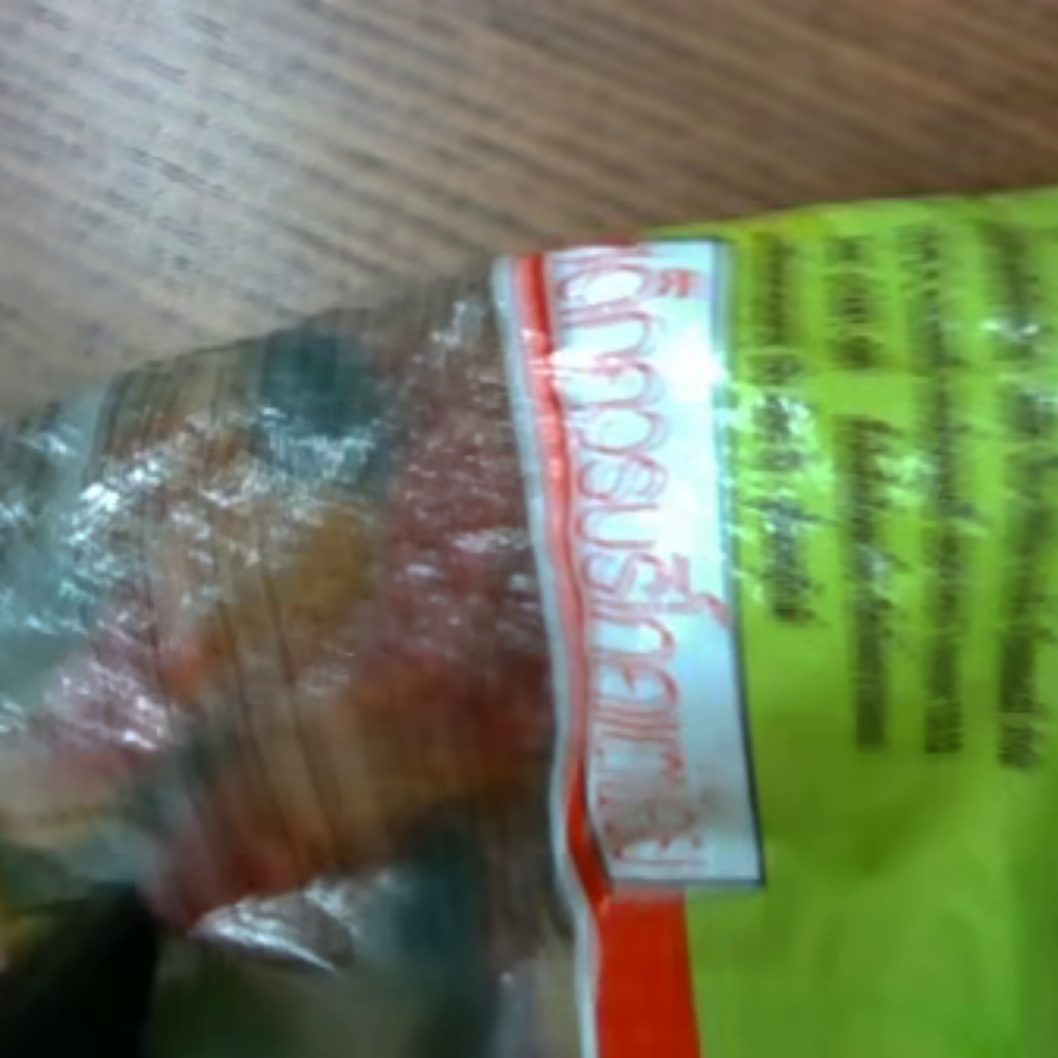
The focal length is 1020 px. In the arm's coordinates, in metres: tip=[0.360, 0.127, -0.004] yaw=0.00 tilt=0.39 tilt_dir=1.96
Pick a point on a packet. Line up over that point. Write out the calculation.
Packet: pixel (736, 654)
Going straight down, the gripper lands at: (541, 892)
Error right in the picture ≈ 0.018 m
Error up in the picture ≈ 0.030 m
Picture right, in the arm's axes = (cos(yaw), sin(yaw)) = (cos(0.00), sin(0.00)) = (1.000, 0.000)
Picture up, in the arm's axes = (-sin(yaw), cos(yaw)) = (0.000, 1.000)
Move = error right * picture right + error up * picture up = 0.018 * (1.000, 0.000) + 0.030 * (0.000, 1.000) = (0.018, 0.030) m
Goal = tip + move = (0.360, 0.127) + (0.018, 0.030) = (0.378, 0.157) m
Length of the move = sqrt(0.018^2 + 0.030^2) = 0.035 m
Lined up already (within 0.02 m)? 0.035 >= 0.02, so no
